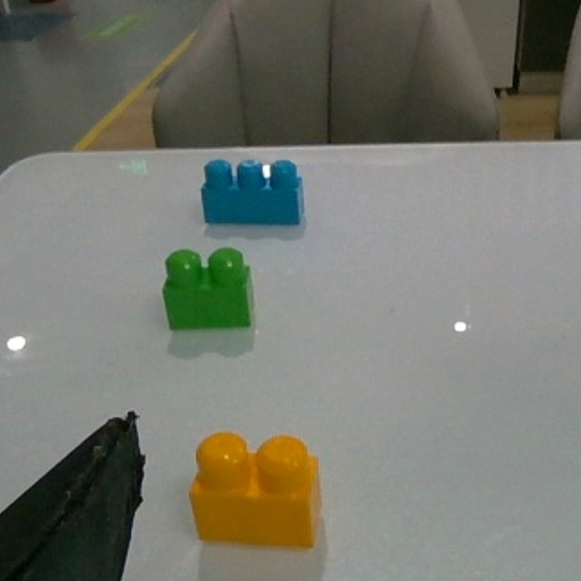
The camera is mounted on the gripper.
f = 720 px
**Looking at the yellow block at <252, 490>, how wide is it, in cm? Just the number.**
6.7

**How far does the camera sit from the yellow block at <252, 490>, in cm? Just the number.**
36.8

